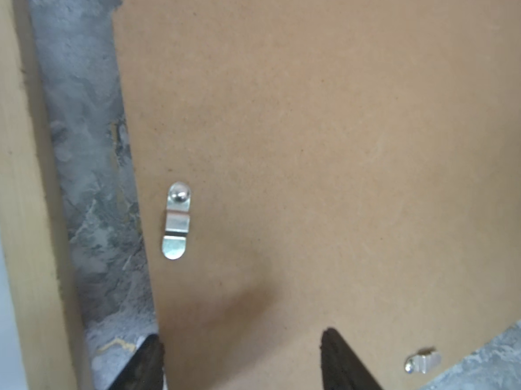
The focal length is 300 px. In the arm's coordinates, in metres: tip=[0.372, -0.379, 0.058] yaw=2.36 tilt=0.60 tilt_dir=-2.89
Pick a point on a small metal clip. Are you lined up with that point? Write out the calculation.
Small metal clip: at (178, 198)
Going straight down, the gripper lands at: (219, 320)
Gap right in the image ≈ -0.016 m
Gap up in the image ≈ 0.045 m
Image right, in the arm's axes = (cos(yaw), sin(yaw)) = (cos(2.36), sin(2.36)) = (-0.710, 0.704)
Image up, in the arm's axes = (-sin(yaw), cos(yaw)) = (-0.704, -0.710)
Move = gap right × image right + gap up × image up = -0.016 × (-0.710, 0.704) + 0.045 × (-0.704, -0.710) = (-0.020, -0.043) m
New position = tip + move = (0.372, -0.379) + (-0.020, -0.043) = (0.352, -0.422) m
Length of the move = √((-0.020)² + (-0.043)²) = 0.047 m
Lined up (within 0.02 m)? 0.047 ≥ 0.02, so no
